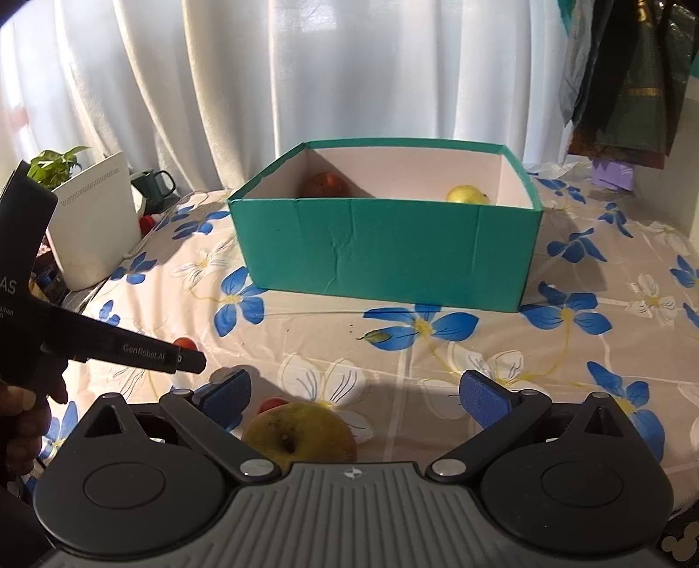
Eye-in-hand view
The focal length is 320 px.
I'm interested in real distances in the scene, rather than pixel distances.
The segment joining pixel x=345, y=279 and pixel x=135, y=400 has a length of 24.0 cm.
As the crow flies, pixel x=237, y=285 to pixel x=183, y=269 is 11.0 cm.
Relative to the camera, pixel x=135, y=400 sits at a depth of 25.0 cm.
